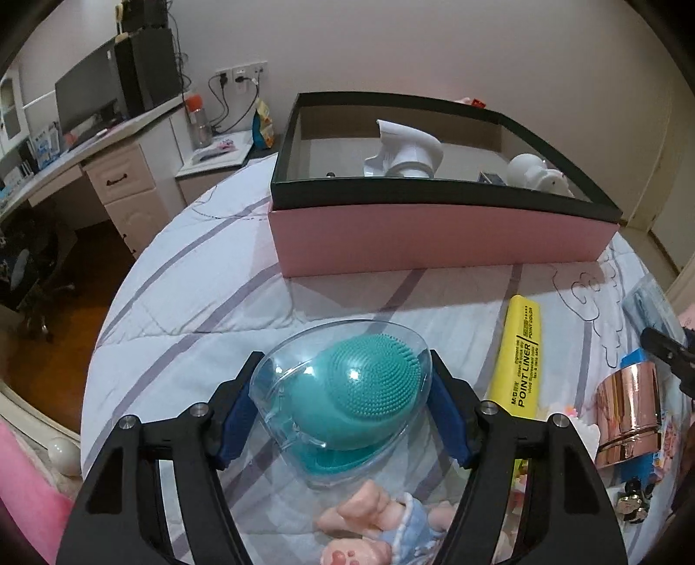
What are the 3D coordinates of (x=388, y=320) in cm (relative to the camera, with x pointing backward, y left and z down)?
(-13.1, -2.3, 1.7)

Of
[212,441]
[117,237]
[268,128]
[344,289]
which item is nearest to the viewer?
[212,441]

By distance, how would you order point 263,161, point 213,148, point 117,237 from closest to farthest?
1. point 263,161
2. point 213,148
3. point 117,237

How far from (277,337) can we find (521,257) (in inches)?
6.39

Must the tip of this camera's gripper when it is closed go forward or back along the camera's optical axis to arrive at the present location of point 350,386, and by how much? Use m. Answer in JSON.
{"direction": "back", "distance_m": 0.048}

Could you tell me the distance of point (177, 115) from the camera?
780 mm

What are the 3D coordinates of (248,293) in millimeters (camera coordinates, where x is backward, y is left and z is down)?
(-140, 50, 4)

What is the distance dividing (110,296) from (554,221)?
1610 mm

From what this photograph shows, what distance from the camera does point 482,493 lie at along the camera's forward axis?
0.137ft

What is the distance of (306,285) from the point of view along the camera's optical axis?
0.476 ft

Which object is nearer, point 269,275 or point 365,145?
point 269,275

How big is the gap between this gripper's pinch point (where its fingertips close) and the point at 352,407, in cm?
5.2

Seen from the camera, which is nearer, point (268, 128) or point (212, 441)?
point (212, 441)

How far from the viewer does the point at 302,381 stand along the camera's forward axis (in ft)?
0.291

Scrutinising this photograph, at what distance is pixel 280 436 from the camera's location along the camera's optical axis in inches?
3.33

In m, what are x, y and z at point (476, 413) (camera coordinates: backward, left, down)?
(-0.070, -0.043, 0.040)

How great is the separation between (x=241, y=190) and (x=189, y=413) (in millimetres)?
192

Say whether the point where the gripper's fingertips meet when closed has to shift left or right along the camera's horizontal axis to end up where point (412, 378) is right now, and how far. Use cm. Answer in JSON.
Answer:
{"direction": "right", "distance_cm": 2.5}

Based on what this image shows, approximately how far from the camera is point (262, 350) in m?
0.119

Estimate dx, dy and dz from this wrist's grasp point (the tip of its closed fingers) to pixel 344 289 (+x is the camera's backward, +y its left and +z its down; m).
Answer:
(-0.013, -0.002, -0.033)

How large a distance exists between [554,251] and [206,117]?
1.386 meters

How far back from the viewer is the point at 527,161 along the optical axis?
0.177m

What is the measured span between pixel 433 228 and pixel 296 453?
12.0cm

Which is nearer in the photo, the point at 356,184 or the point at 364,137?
the point at 356,184

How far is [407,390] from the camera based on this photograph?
84mm

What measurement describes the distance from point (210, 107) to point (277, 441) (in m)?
1.371

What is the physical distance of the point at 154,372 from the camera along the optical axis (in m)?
0.106
